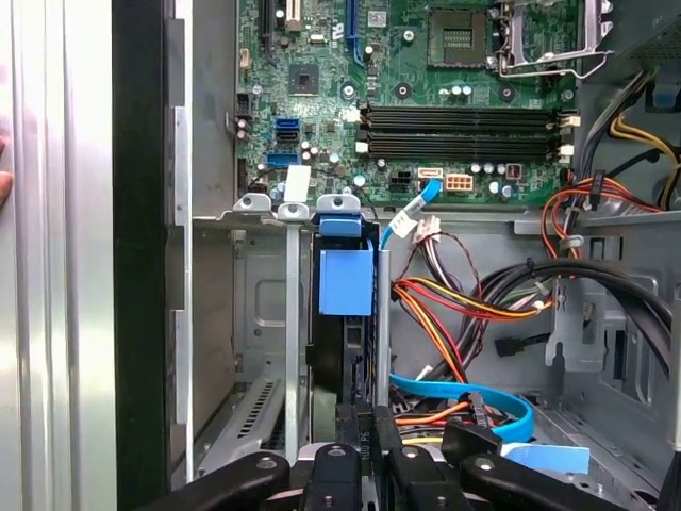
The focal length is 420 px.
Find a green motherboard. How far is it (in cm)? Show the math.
Pixel: (384, 95)
Opposite edges: (237, 101), (574, 103)
Apparent size = sqrt((574 - 237)**2 + (103 - 101)**2) = 337 px
Actual size ~ 24.2 cm
Depth = focal length * actual size / apparent size = 420 * 24.2 / 337 = 30.2 cm
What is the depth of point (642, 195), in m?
0.314
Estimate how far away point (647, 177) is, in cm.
31.3
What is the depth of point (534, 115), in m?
0.297
